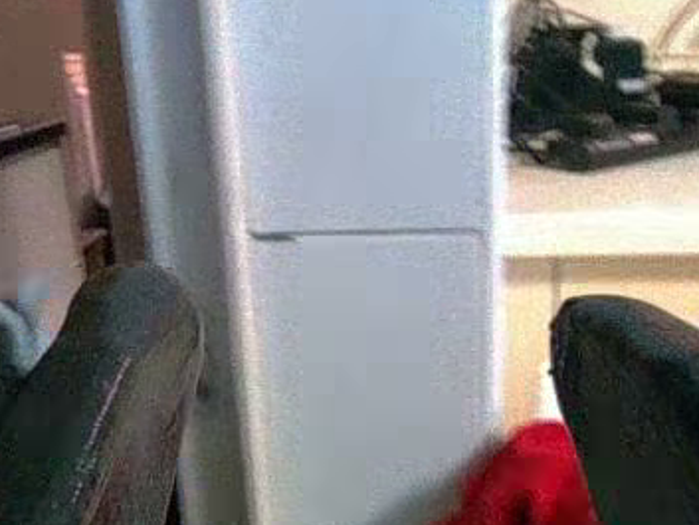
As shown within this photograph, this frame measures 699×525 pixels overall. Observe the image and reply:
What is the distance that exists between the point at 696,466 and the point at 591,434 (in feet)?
0.089

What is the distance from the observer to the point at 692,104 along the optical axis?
88.1 centimetres

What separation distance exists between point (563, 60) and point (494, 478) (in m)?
0.651

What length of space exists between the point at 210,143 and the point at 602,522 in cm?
35.0

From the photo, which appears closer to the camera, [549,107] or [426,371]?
[426,371]

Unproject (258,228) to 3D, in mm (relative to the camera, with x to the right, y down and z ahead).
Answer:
(-50, -18, 436)

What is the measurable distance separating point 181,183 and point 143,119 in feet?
0.126

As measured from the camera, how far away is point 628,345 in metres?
0.085

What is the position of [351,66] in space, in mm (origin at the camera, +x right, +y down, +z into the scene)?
(1, -99, 405)

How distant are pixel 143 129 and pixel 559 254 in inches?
15.66

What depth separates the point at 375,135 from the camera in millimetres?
417

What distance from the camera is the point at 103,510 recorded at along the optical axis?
6.5 centimetres

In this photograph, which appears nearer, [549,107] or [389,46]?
[389,46]

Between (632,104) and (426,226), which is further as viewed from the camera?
(632,104)

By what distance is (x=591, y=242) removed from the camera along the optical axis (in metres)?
0.677

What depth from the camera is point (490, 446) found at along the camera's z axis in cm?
47.2

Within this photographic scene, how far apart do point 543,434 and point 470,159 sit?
142 mm

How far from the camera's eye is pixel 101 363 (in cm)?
7.4

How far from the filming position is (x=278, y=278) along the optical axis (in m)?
0.448

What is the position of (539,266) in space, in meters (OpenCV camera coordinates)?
(0.161, 0.003, 0.694)

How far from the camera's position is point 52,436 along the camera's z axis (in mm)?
65
